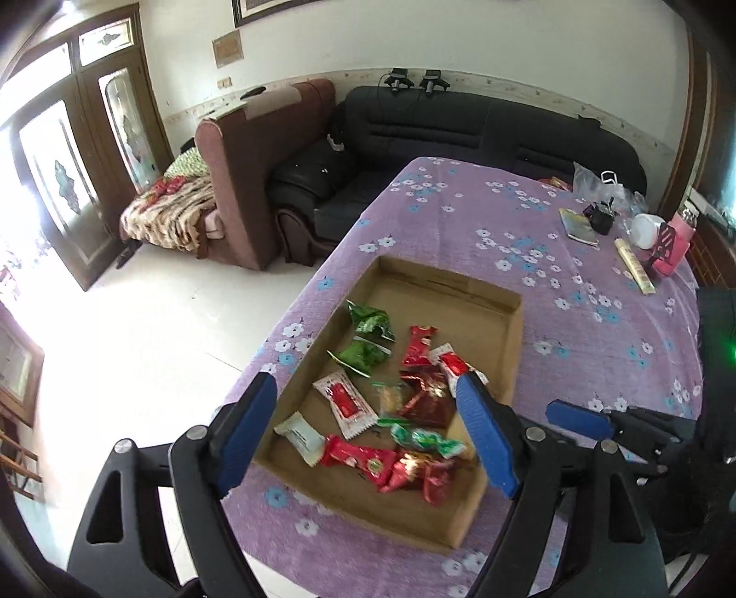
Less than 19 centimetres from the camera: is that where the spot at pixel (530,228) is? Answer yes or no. No.
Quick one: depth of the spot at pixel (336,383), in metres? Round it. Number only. 0.28
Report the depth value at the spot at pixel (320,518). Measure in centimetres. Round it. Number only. 20
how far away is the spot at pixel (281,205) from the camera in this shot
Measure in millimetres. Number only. 1309
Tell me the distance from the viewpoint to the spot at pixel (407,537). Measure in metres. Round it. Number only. 0.16
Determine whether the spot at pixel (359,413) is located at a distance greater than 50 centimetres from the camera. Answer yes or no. No.
